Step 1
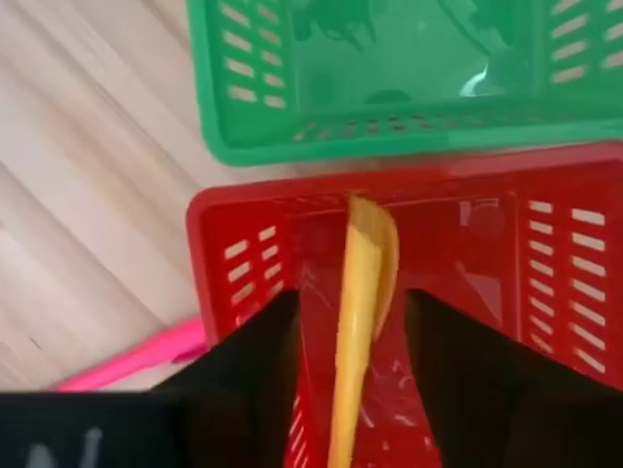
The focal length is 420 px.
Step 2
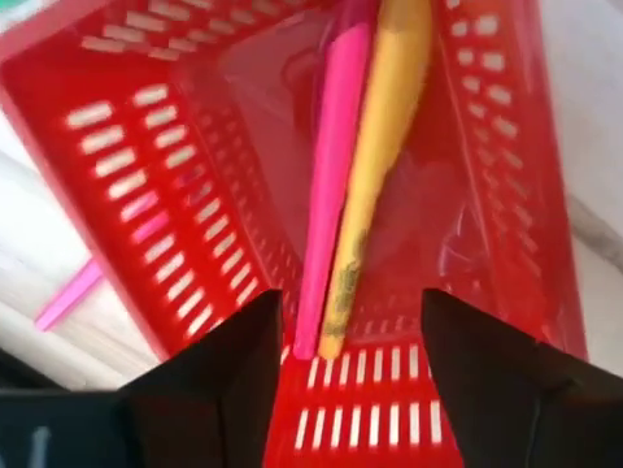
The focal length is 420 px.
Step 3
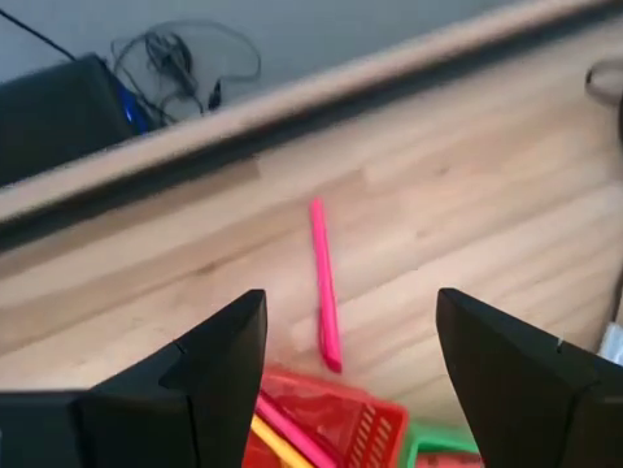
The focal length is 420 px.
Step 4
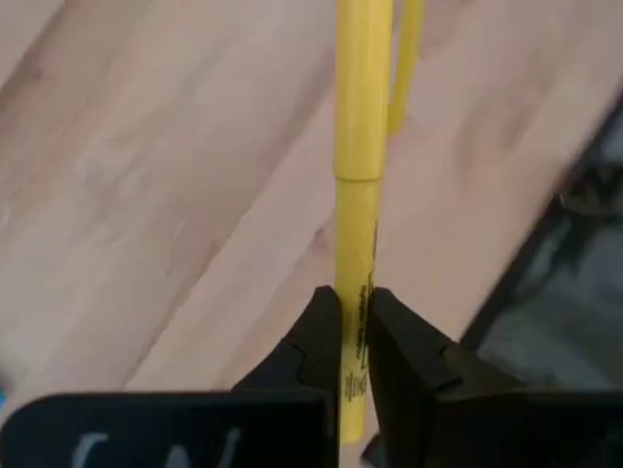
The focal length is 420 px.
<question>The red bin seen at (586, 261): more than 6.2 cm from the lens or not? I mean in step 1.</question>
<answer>yes</answer>
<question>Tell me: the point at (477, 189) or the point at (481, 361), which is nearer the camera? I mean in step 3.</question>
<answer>the point at (481, 361)</answer>
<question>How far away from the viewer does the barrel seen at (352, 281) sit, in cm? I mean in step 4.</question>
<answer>9.8 cm</answer>
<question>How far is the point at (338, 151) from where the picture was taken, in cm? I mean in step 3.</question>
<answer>33.8 cm</answer>
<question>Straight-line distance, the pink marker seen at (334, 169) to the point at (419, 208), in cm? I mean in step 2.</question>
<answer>3.5 cm</answer>
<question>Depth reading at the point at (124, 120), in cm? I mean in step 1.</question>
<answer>17.0 cm</answer>
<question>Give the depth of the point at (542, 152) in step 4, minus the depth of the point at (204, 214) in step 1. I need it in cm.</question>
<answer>22.3 cm</answer>
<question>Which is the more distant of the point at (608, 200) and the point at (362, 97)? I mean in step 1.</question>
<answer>the point at (362, 97)</answer>
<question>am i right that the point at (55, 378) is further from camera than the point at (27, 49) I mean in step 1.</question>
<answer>yes</answer>
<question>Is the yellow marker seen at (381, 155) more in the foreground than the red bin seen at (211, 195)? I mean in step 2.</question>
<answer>yes</answer>
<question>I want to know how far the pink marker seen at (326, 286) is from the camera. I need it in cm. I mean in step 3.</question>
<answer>33.1 cm</answer>
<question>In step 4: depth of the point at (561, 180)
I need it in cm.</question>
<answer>34.2 cm</answer>
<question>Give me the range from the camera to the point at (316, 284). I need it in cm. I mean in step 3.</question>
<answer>33.5 cm</answer>
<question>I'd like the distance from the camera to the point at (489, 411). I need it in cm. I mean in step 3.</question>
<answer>8.0 cm</answer>
